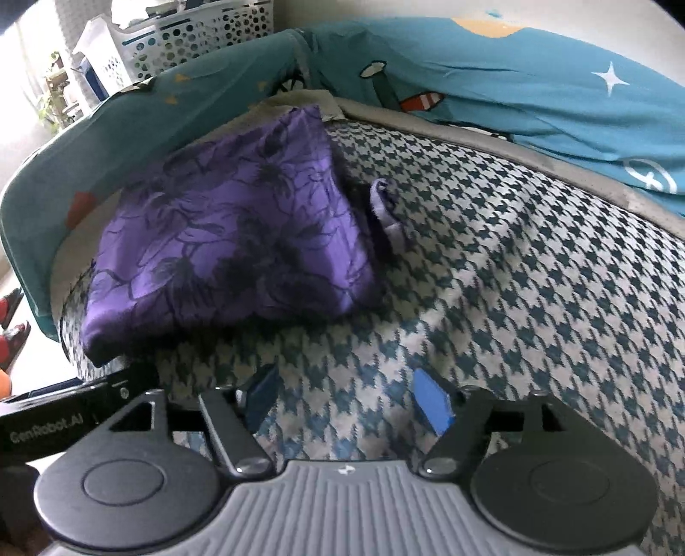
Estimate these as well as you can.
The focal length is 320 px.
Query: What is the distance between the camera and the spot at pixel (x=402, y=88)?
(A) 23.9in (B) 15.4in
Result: B
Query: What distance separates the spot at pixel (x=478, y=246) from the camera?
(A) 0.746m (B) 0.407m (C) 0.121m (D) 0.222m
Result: D
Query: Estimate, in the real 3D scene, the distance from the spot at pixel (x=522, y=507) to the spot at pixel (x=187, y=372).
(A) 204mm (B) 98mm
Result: A
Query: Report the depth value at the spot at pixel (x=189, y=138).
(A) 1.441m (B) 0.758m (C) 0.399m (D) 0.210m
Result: C
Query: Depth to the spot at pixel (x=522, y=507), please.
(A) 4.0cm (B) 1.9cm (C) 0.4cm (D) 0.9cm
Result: A
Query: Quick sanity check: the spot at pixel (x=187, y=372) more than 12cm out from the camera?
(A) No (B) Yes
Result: B
